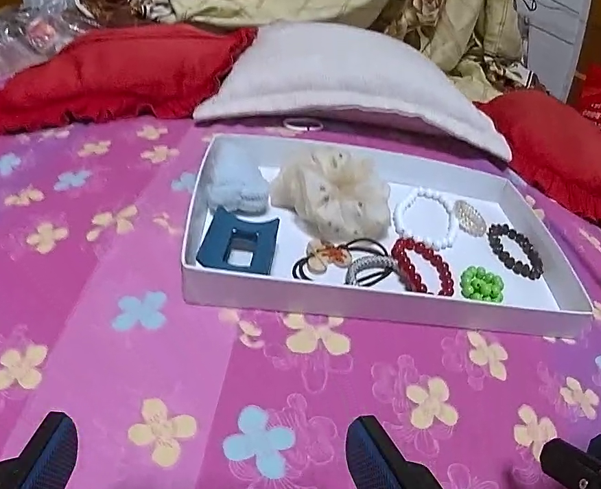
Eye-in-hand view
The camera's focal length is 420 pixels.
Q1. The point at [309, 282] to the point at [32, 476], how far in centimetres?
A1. 20.5

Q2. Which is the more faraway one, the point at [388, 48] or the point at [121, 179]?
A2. point at [388, 48]

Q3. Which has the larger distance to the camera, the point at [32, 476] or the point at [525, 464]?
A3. point at [525, 464]

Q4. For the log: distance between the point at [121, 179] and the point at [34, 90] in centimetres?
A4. 27.0

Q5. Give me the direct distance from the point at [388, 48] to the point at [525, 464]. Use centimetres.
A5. 55.1

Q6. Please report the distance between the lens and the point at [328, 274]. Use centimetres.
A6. 31.5

